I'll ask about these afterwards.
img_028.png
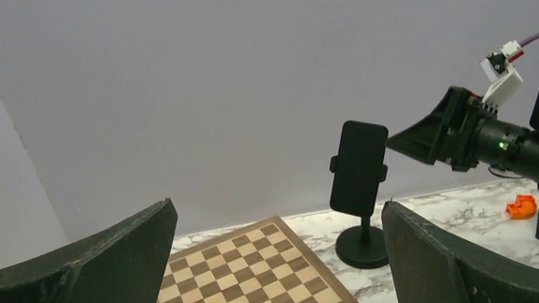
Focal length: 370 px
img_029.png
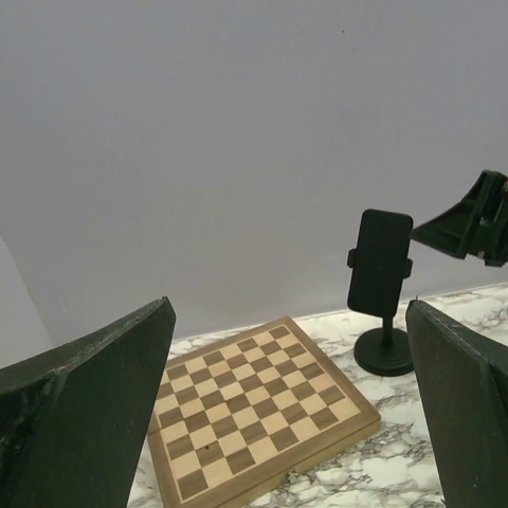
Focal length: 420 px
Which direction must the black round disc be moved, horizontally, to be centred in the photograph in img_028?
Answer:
Left
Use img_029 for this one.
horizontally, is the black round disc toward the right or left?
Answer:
Right
